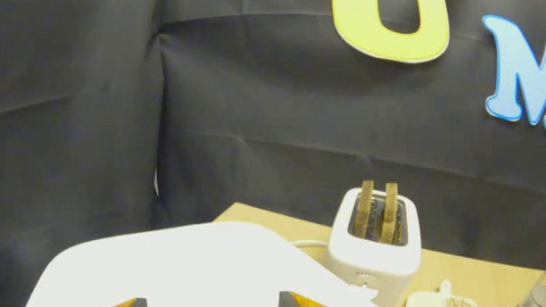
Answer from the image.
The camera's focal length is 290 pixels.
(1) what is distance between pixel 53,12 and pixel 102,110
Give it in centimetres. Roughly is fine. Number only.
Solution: 38
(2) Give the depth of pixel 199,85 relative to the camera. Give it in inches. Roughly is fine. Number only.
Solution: 33
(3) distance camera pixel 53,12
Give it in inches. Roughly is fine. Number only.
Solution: 20
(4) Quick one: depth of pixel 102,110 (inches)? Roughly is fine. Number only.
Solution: 28
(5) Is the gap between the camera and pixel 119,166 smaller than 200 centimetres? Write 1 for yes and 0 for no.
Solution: 1
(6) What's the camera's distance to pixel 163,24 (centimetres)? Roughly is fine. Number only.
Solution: 80
